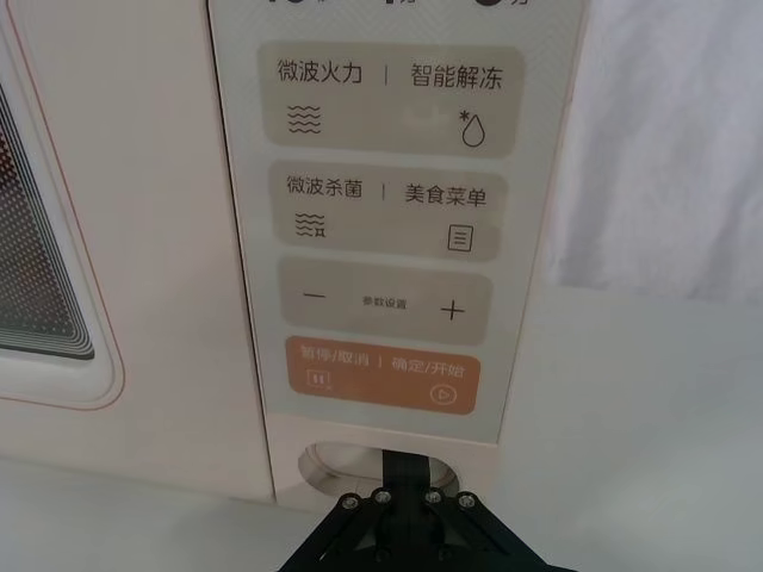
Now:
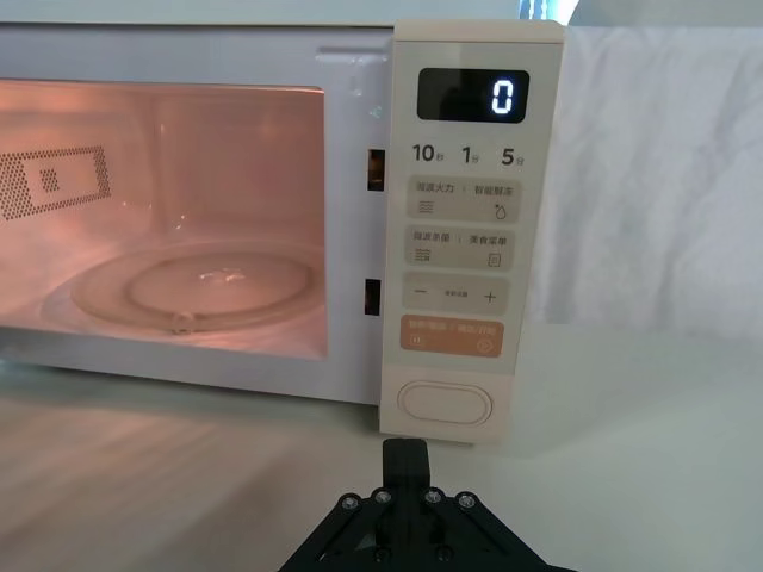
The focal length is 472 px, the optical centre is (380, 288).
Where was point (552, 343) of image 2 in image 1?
[570, 321]
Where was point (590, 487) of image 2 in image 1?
out of view
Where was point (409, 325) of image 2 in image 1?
[302, 355]
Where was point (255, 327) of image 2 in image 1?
hidden
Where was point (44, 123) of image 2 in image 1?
out of view
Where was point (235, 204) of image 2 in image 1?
hidden
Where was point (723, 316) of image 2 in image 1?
out of view
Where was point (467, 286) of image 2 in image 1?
[406, 289]
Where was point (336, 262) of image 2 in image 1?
[151, 238]
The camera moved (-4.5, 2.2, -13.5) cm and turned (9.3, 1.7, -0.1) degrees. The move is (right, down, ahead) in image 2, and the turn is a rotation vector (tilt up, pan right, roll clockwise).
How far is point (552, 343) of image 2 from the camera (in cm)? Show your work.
Match in image 1: (570, 321)
Lens distortion: small
With the camera's turn undone = (570, 321) rotated by (-9.3, -1.7, 0.1) degrees = (558, 399)
Disparity in y = 399 − 343 = 56 px
Pixels from centre = 399 − 288 = 111 px
Depth = (focal length × move down − pixels from centre × move ahead) / disparity = (472 × 2.2 − 111 × (-13.5)) / 56 = (1038.4 − (-1498.5)) / 56 = 2536.9 / 56 = 45.3 cm
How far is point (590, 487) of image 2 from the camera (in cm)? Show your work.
Match in image 1: out of view, so can't triangulate
Depth ≈ 28.5 cm
